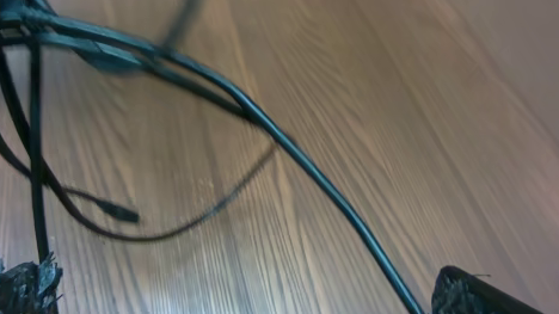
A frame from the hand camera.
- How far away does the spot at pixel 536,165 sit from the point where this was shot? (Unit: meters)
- 0.51 meters, roughly.
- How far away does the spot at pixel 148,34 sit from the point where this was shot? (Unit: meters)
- 0.51 meters, roughly.
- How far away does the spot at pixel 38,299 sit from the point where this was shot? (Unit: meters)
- 0.09 meters, roughly.
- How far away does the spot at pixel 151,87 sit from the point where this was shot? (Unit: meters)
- 0.47 meters, roughly.
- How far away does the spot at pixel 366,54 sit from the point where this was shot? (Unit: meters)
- 0.56 meters, roughly.
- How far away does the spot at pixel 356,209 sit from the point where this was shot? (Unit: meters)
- 0.43 meters, roughly.
